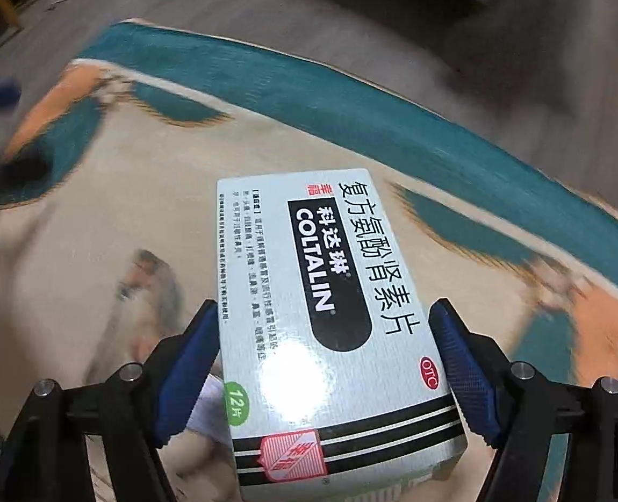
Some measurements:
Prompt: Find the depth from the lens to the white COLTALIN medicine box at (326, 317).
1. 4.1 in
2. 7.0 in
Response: 1. 4.1 in

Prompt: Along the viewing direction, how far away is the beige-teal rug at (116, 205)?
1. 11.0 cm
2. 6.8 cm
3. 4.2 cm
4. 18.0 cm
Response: 4. 18.0 cm

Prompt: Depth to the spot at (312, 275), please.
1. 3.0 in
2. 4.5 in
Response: 2. 4.5 in

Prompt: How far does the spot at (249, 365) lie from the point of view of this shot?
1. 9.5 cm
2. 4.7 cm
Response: 1. 9.5 cm

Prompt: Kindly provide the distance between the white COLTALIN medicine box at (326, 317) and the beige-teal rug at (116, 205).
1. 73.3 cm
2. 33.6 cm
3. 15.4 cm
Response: 3. 15.4 cm

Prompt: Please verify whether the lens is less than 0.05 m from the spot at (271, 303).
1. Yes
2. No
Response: 2. No

